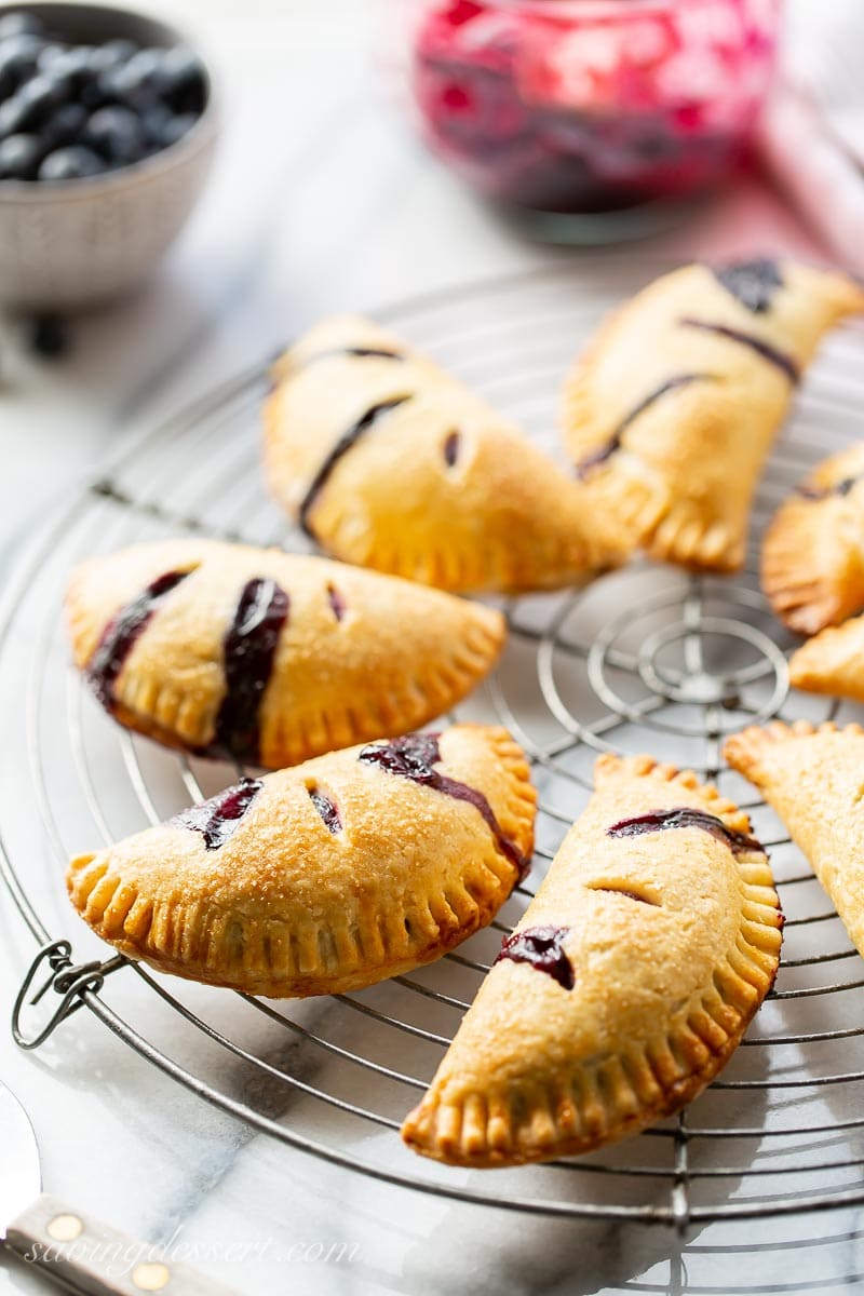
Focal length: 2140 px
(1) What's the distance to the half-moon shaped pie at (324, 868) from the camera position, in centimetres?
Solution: The half-moon shaped pie at (324, 868) sits about 51 centimetres away.
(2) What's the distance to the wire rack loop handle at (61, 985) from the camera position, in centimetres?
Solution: The wire rack loop handle at (61, 985) sits about 51 centimetres away.
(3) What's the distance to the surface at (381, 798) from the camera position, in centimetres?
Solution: The surface at (381, 798) sits about 52 centimetres away.
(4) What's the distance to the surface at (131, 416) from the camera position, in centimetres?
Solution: The surface at (131, 416) sits about 71 centimetres away.
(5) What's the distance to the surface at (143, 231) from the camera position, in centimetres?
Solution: The surface at (143, 231) sits about 70 centimetres away.
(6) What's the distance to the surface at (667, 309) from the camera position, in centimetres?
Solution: The surface at (667, 309) sits about 67 centimetres away.
